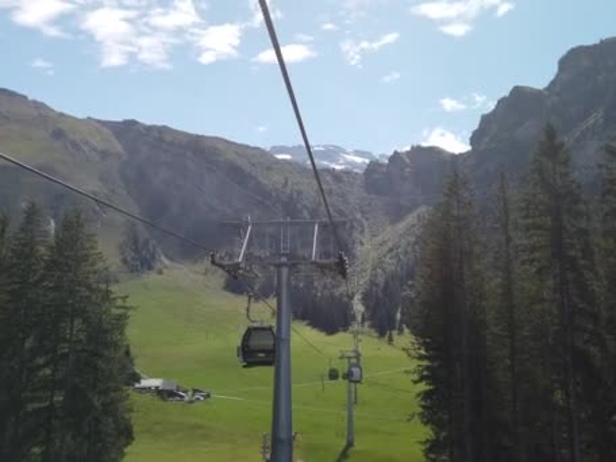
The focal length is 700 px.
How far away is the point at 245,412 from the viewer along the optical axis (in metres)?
79.2

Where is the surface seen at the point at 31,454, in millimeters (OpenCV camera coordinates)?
(-15285, 12368, 38121)

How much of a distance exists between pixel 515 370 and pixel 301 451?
998 inches

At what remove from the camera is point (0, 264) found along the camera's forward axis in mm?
42133

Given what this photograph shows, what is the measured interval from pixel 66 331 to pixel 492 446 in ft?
77.7

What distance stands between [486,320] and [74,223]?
23850 mm

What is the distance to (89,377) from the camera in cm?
3817

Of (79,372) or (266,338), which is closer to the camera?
(266,338)

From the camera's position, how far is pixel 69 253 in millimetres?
39503

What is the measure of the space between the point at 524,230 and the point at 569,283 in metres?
3.59

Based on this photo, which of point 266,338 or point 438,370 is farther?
point 438,370

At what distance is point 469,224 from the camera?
37.2m

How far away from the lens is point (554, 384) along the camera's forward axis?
1324 inches

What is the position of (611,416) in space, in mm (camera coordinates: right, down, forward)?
(13459, 8247, 31200)

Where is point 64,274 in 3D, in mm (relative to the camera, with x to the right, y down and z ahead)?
(-13810, 2484, 39062)

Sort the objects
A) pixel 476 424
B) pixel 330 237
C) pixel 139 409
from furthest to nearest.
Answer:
1. pixel 139 409
2. pixel 476 424
3. pixel 330 237

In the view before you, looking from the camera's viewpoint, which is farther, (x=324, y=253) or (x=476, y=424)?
(x=476, y=424)

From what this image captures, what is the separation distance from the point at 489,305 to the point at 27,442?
25793 mm

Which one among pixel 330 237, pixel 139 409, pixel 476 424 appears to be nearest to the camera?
pixel 330 237

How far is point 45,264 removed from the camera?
40.1 meters

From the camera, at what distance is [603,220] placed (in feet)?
103

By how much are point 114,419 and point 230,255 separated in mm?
21297

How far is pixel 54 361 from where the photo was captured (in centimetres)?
3815
